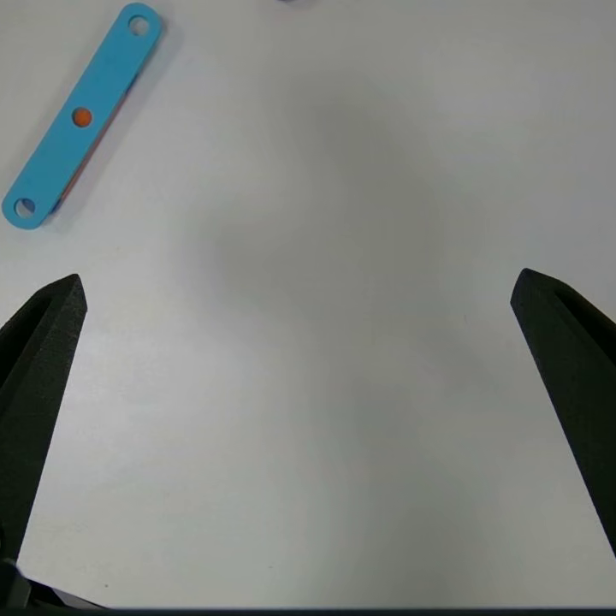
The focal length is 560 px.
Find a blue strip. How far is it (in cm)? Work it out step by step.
Pixel: (121, 56)
Edge pixels: (64, 105), (103, 129)
Size in pixels = sqrt((103 - 64)^2 + (129 - 105)^2) = 46 px
Actual size ≈ 2.1 cm
Depth = focal length * actual size / size in pixels = 560 * 2.1 / 46 = 25.6 cm
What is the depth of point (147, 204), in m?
0.28
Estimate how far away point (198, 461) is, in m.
0.29
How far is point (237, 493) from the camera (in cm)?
29.4
